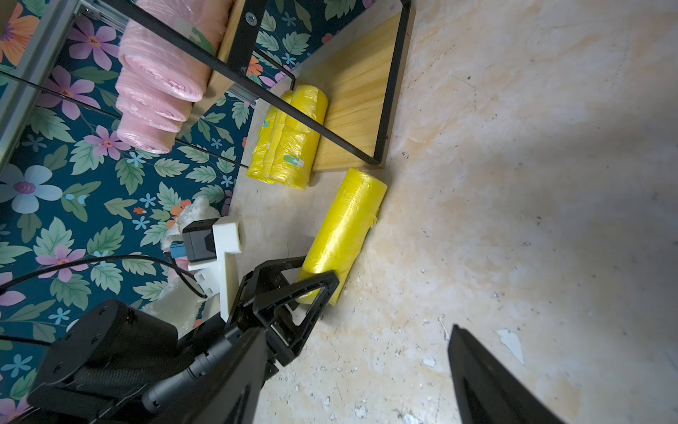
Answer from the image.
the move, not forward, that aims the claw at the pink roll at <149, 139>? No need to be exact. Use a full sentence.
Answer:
In the wrist camera view, aligning the jaws with the pink roll at <149, 139> takes a move of 23 cm left and 3 cm up.
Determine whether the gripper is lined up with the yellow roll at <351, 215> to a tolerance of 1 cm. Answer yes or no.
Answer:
No.
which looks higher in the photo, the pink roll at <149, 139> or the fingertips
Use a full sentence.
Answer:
In the photo, the pink roll at <149, 139> appears higher than the fingertips.
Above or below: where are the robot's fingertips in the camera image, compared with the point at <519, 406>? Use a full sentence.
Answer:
The robot's fingertips appear above the point at <519, 406> in the camera image.
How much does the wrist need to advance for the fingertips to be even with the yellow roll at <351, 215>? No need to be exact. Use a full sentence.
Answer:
Only counting the approach direction, the yellow roll at <351, 215> is forward of the fingertip plane by 14 cm.
